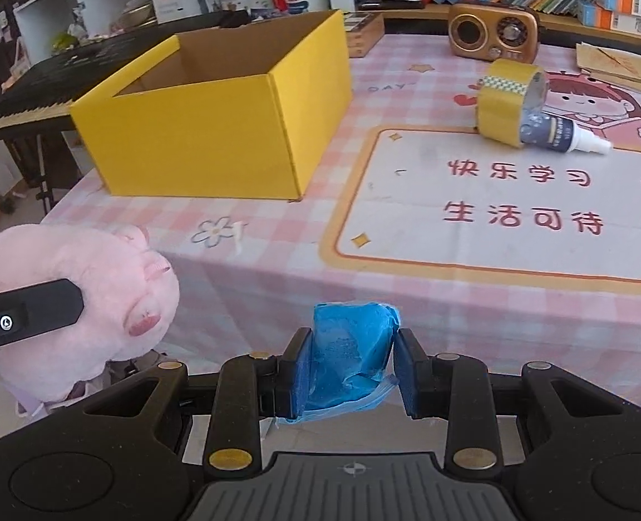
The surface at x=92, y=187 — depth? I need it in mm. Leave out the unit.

458

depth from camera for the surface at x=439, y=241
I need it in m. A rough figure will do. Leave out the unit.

0.30

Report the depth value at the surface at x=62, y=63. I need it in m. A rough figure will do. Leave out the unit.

0.92

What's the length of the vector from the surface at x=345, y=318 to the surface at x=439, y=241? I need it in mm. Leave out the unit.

181

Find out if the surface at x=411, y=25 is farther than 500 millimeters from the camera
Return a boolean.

true

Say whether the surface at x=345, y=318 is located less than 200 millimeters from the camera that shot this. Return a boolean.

true

